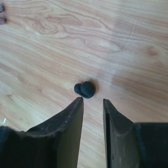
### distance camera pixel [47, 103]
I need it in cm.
25.1 cm

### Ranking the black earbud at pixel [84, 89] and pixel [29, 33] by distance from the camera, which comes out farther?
pixel [29, 33]

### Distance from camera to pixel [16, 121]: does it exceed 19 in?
no

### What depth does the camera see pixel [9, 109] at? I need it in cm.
34.5 cm

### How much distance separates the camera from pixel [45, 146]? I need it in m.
0.052 m

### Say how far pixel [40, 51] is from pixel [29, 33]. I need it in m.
0.030 m

